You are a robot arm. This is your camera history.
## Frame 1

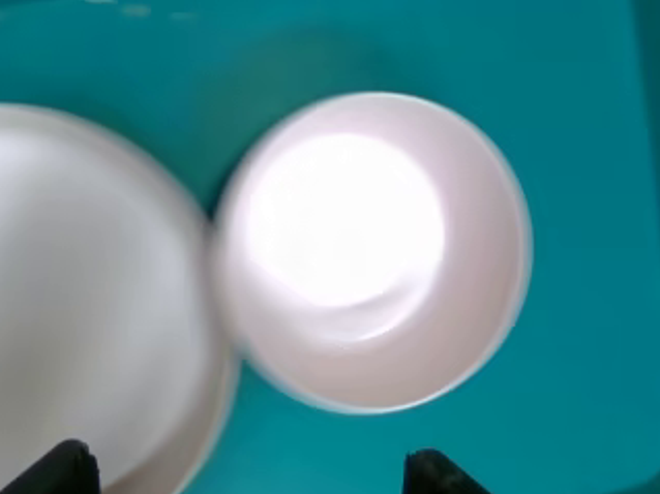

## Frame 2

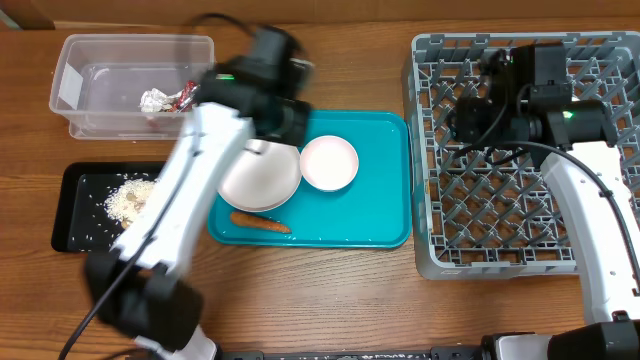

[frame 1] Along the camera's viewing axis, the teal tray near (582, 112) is 308 mm out.
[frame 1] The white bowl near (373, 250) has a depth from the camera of 292 mm.
